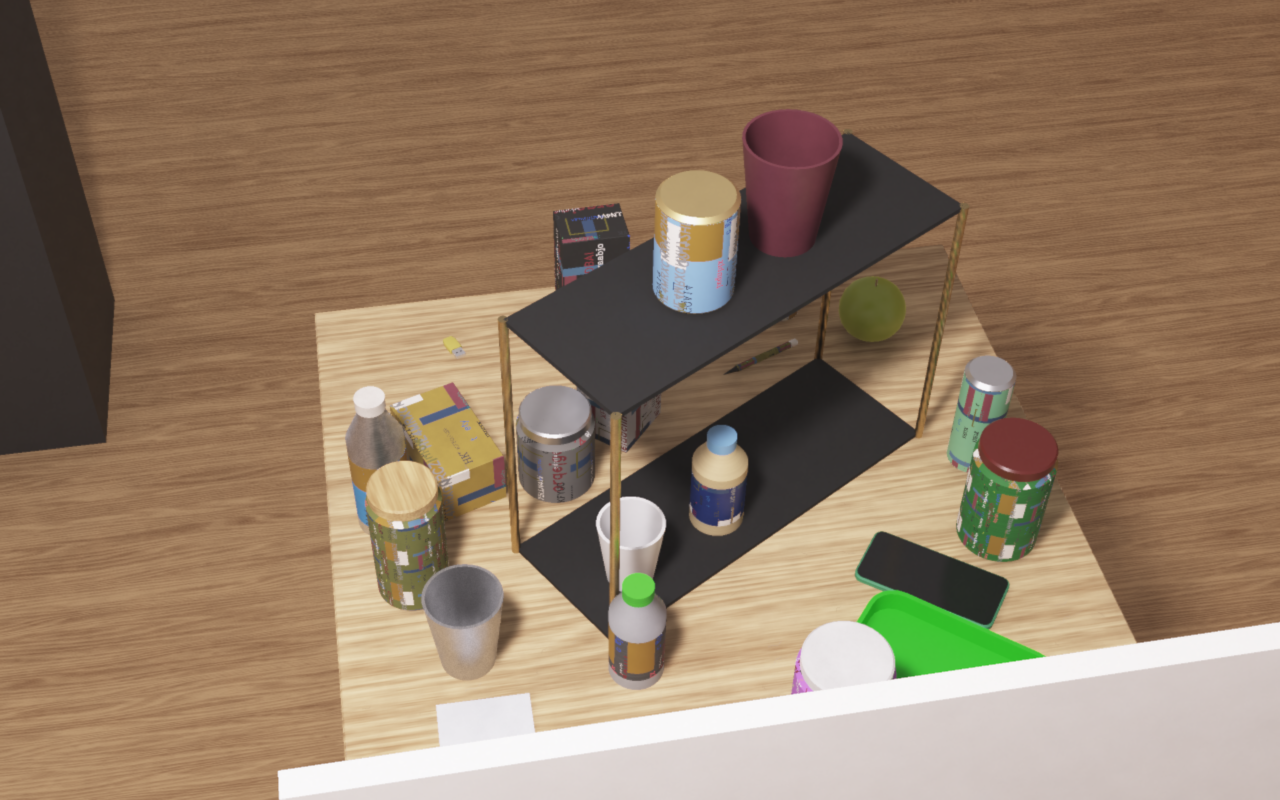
Q1. Please tell me whether the spot at x=558, y=283 or the cup at x=634, y=533 is farther from the camera.
A. the cup at x=634, y=533
B. the spot at x=558, y=283
A1. B

Q2. Does the spot at x=328, y=582 appear closer to the camera than the phone at x=932, y=578 in this picture?
A. Yes
B. No
A2. B

Q3. is the spot at x=1046, y=465 nearer to camera compared to the spot at x=413, y=306
A. No
B. Yes
A3. B

Q4. Say the depth of the jar at x=1007, y=489.
A. 18.7 feet
B. 5.2 feet
C. 9.9 feet
A4. B

Q5. distance camera the spot at x=571, y=251
A. 4.0 feet
B. 2.7 feet
C. 1.8 feet
D. 6.1 feet
A5. D

Q6. Give the depth of the spot at x=858, y=644 relative to the camera.
A. 1.8 feet
B. 2.9 feet
C. 1.1 feet
D. 4.7 feet
A6. D

